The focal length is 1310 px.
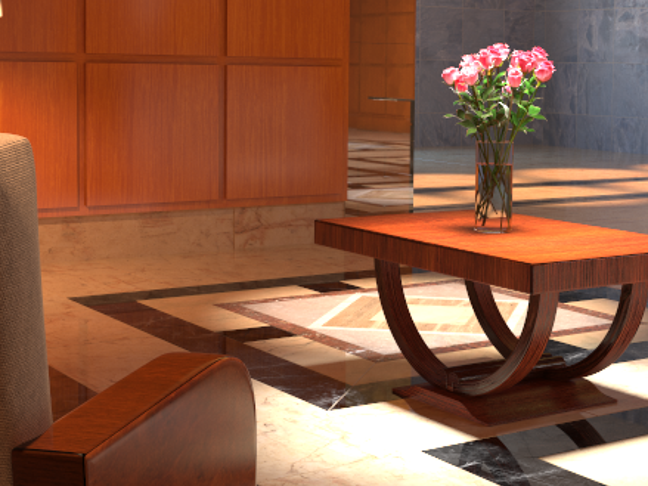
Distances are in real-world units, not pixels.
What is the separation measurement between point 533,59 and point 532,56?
0.01 m

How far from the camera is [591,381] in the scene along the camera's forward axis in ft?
13.9

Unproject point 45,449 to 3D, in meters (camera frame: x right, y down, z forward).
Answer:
(-0.34, 0.25, 1.70)

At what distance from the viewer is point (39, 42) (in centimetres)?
683

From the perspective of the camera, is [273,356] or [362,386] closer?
[362,386]

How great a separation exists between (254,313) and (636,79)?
38.0 feet

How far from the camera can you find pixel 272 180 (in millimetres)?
7595

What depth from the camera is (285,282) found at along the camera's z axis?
6421 millimetres

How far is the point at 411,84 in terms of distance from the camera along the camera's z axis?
8040mm

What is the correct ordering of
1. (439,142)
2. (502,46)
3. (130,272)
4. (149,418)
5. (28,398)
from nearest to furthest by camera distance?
(28,398) < (149,418) < (502,46) < (130,272) < (439,142)

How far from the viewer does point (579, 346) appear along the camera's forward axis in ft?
16.2

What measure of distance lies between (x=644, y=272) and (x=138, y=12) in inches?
162

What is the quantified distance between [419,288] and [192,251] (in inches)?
67.1

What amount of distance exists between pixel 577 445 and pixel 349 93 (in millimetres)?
4447

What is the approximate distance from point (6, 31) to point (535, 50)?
3.53 meters

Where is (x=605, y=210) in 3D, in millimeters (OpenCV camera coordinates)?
(2109, -239, 9652)

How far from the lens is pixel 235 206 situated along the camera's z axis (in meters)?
7.52

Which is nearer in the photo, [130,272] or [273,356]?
[273,356]

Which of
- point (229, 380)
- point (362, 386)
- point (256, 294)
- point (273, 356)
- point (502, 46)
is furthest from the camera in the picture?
point (256, 294)

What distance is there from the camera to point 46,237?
704cm

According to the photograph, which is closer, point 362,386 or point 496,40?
point 362,386

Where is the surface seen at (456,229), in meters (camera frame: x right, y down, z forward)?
(0.43, -0.04, 4.19)

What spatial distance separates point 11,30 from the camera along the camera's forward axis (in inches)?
266
